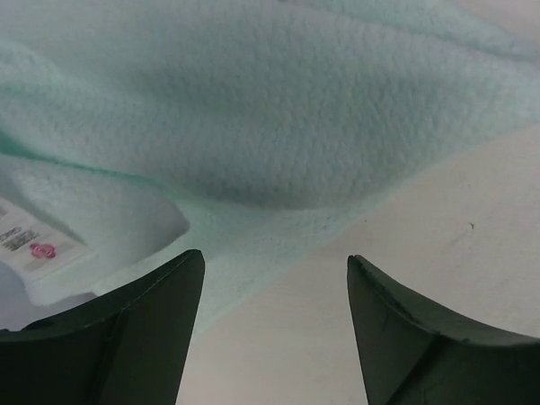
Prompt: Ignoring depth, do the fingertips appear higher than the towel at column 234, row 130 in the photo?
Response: no

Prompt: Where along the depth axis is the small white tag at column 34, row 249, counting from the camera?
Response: ~0.143 meters

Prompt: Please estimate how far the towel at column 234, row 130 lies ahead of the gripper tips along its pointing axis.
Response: ~0.025 meters

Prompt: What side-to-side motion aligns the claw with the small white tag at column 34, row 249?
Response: left: 0.097 meters

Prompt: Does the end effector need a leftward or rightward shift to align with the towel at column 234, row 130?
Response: left

